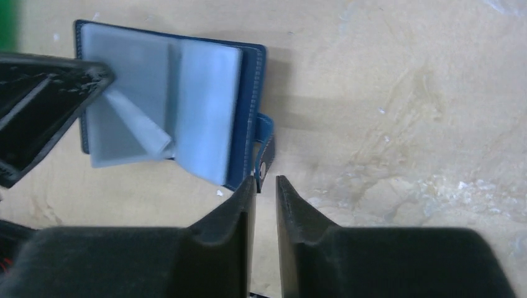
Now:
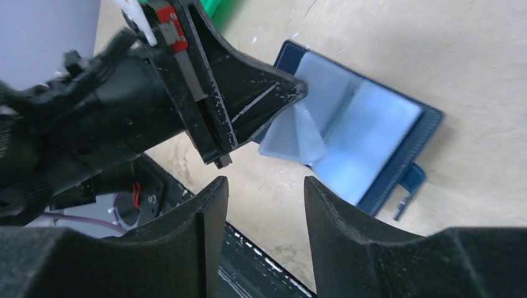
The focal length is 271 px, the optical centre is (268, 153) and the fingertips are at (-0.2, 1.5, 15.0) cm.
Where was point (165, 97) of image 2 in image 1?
out of view
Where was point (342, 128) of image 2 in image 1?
[184, 102]
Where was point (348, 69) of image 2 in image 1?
[162, 33]
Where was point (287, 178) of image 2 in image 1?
[159, 181]
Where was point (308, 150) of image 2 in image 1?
[149, 142]
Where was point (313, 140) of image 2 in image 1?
[146, 128]
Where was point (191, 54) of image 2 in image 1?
out of view
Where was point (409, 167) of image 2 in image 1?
[256, 120]
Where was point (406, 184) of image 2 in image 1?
[261, 139]
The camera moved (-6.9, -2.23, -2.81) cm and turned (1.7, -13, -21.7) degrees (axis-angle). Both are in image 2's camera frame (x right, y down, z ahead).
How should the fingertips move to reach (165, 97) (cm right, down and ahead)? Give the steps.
Match in image 1: out of view, so can't triangulate
Depth: about 14.5 cm
Right of the camera = (x - centre x) * depth / focal length = (165 - 268) * 14.5 / 271 = -5.5 cm
Down from the camera = (y - centre y) * depth / focal length = (97 - 153) * 14.5 / 271 = -3.0 cm
From the fingertips = (right, down, depth) - fingertips = (-5.5, -3.0, 14.5) - (-0.2, 1.5, 15.0) = (-5.3, -4.5, -0.5) cm
Between the fingers? no
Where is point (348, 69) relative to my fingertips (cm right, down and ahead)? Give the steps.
Match in image 1: (162, 33)
Lens distortion: small
Corrected for the turn = (162, 33) rotated by (-1.7, 13, 21.7) degrees = (274, 29)
Disparity in x = 274 - 348 = -74 px
Pixels from centre = 274 - 268 = 6 px
Depth = (focal length * move right - pixels from centre * move ahead) / disparity = (271 * (-6.9) - 6 * (-2.81)) / (-74) = (-1869.9 - (-16.86)) / (-74) = -1853.04 / (-74) = 25.0 cm
Right of the camera = (x - centre x) * depth / focal length = (348 - 268) * 25.0 / 271 = 7.4 cm
Down from the camera = (y - centre y) * depth / focal length = (69 - 153) * 25.0 / 271 = -7.7 cm
From the fingertips = (right, down, depth) - fingertips = (7.4, -7.7, 25.0) - (-0.2, 1.5, 15.0) = (7.6, -9.2, 10.0) cm
Between the fingers? no
